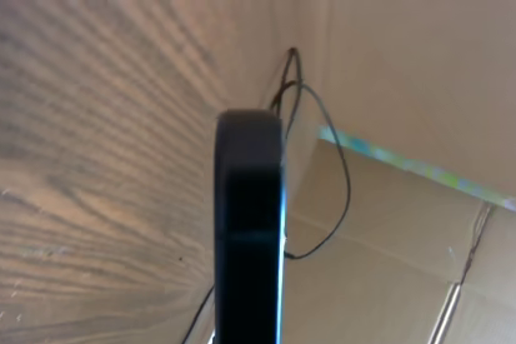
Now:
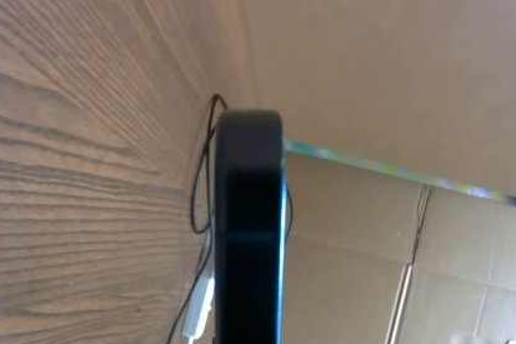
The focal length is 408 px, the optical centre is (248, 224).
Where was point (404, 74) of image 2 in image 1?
[498, 60]
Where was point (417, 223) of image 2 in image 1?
[473, 241]
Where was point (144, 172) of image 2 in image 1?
[216, 95]
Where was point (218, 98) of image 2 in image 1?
[294, 53]
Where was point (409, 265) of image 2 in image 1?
[457, 285]
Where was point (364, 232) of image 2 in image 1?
[412, 242]
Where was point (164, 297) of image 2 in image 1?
[205, 257]
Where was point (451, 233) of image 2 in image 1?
[509, 257]
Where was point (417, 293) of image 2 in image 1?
[463, 316]
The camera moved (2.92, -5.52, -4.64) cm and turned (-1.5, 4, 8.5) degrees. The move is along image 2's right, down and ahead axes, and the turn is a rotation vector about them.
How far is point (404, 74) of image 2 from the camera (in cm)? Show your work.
Match in image 1: (498, 60)
Lens distortion: small
Corrected for the turn = (498, 60) rotated by (1.5, -4, -8.5) degrees = (437, 21)
Disparity in y = 21 - 74 = -53 px
Pixels from centre = 21 - 224 = -203 px
Depth = (focal length · move down - pixels from centre · move ahead) / disparity = (408 · (-5.52) - (-203) · (-4.64)) / (-53) = (-2252.16 - 941.92) / (-53) = -3194.08 / (-53) = 60.3 cm
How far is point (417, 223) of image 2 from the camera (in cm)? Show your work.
Match in image 1: (473, 241)
Lens distortion: small
Corrected for the turn = (473, 241) rotated by (1.5, -4, -8.5) degrees = (437, 200)
Disparity in y = 200 - 223 = -23 px
Pixels from centre = 200 - 224 = -24 px
Depth = (focal length · move down - pixels from centre · move ahead) / disparity = (408 · (-5.52) - (-24) · (-4.64)) / (-23) = (-2252.16 - 111.36) / (-23) = -2363.52 / (-23) = 102.8 cm
